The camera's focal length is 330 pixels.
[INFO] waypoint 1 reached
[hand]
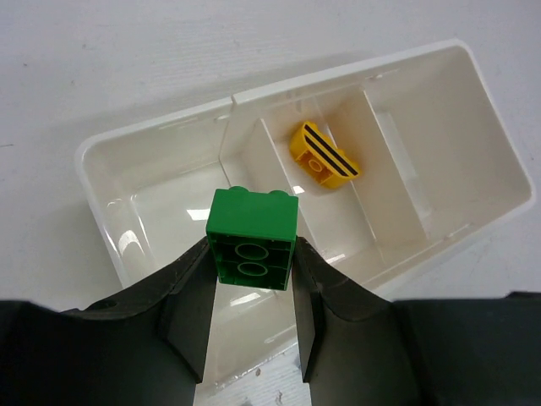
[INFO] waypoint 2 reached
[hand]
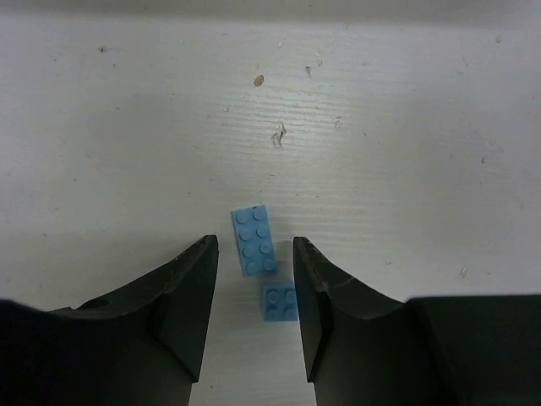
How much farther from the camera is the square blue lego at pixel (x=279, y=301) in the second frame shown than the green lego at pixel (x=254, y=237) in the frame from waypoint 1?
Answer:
3.6 cm.
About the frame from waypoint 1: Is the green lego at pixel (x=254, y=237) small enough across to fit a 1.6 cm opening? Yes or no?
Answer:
No.
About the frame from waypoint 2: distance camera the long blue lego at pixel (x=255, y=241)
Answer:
Roughly 15.4 cm.
